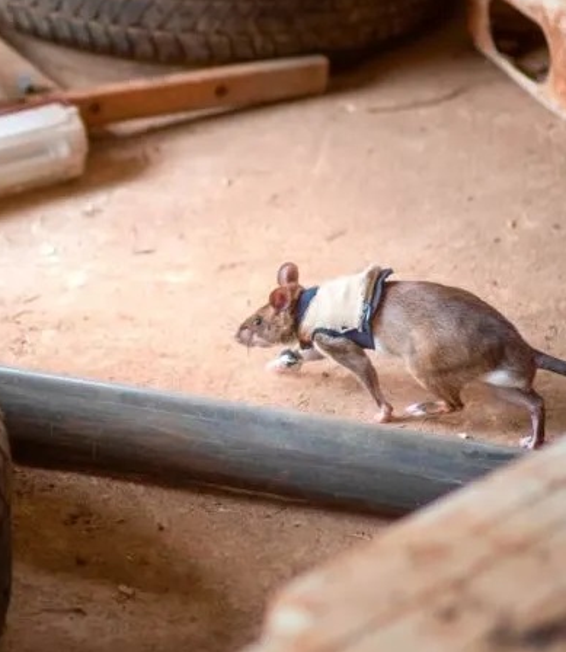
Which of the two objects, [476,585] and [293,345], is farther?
[293,345]

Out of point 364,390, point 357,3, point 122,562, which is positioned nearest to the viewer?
point 122,562

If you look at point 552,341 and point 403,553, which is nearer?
point 403,553

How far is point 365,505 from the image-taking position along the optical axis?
4998 mm

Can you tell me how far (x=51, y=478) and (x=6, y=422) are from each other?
0.51 ft

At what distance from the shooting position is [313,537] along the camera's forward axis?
16.5ft

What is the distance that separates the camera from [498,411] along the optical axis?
568 cm

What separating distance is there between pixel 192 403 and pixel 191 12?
2.52 m

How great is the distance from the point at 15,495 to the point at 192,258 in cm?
139

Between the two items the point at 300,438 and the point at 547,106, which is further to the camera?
the point at 547,106

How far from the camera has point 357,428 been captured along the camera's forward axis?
497 centimetres

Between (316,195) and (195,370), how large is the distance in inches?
49.6

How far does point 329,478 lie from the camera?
4.98m

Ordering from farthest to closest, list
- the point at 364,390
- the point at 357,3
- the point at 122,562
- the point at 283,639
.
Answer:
the point at 357,3 > the point at 364,390 > the point at 122,562 > the point at 283,639

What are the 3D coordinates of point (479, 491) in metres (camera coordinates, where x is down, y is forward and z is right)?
(0.14, 2.81, 0.16)

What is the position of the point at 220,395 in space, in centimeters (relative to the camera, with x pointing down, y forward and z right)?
(11, 562, -10)

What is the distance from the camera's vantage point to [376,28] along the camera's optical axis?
309 inches

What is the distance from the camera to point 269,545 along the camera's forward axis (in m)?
5.00

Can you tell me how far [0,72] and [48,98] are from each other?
0.48 metres

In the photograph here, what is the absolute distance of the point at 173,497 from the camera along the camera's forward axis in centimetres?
517

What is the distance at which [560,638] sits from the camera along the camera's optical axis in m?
2.52

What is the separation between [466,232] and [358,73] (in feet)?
4.56

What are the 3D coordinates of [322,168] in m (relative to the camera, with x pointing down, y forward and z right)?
(-0.33, 7.17, 0.08)
